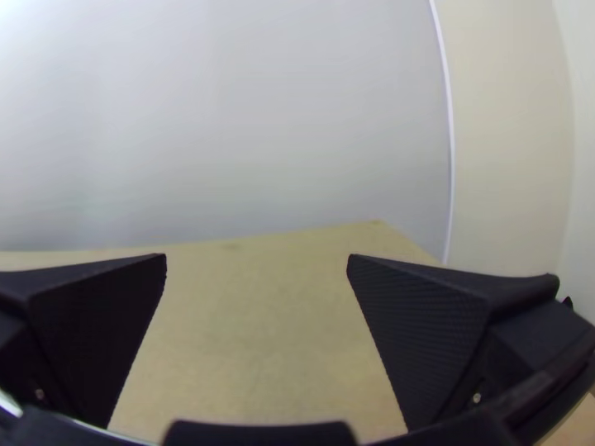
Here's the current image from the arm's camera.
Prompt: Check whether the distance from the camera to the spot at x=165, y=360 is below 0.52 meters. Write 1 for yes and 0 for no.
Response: 1

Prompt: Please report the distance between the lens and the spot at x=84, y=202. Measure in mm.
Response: Approx. 561 millimeters.

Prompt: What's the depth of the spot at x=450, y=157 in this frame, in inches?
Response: Approx. 27.2 inches.

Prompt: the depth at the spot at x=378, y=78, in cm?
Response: Approx. 59.4 centimeters.

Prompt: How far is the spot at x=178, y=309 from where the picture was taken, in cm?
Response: Approx. 33.3 centimeters.

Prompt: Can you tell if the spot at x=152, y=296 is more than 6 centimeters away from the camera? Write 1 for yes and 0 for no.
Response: 1

